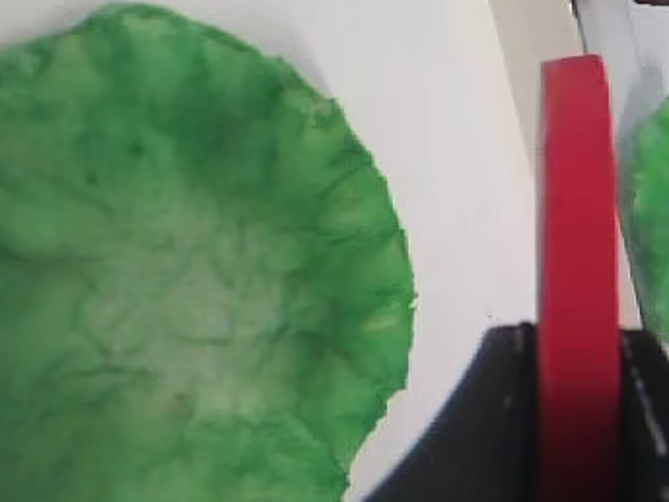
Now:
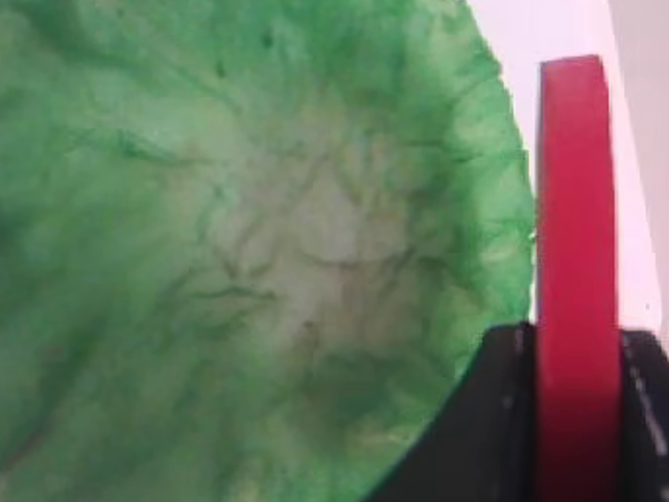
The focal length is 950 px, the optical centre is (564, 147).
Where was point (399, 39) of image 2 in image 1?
[270, 140]
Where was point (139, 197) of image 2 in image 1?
[15, 292]
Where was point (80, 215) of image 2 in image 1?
out of view
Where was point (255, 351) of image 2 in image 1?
[129, 421]
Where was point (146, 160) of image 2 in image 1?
[22, 260]
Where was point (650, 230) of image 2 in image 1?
hidden
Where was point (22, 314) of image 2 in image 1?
out of view
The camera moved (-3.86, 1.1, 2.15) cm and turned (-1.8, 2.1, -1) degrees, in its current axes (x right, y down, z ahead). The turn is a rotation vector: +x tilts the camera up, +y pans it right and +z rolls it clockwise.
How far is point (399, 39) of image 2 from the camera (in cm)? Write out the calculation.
Match in image 1: (270, 140)
Lens distortion: small
With the camera's turn undone = (270, 140) rotated by (1.8, -2.1, 1) degrees = (232, 104)
Shift in x = 232 − 399 = -167 px
Pixels from centre = 232 − 564 = -332 px
Depth = (focal length × move right − pixels from centre × move ahead) / shift = (950 × (-3.86) − (-332) × 2.15) / (-167) = (-3667 − (-713.8)) / (-167) = -2953.2 / (-167) = 17.7 cm
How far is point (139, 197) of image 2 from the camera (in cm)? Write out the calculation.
Match in image 1: (15, 292)
Lens distortion: too large to triangulate
Estimated depth ≈ 14.4 cm
